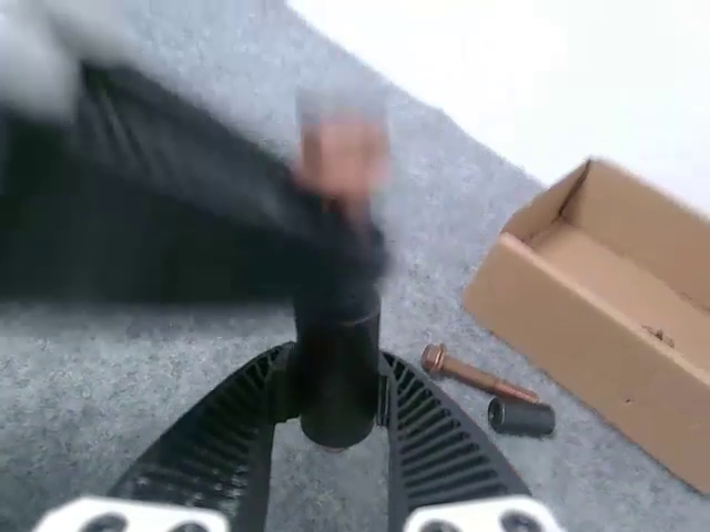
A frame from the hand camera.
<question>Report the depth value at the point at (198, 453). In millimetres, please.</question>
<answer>88 millimetres</answer>
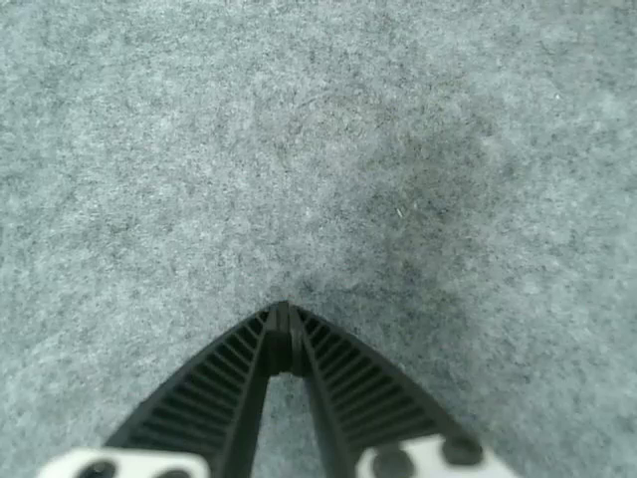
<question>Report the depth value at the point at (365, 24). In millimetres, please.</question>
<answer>185 millimetres</answer>
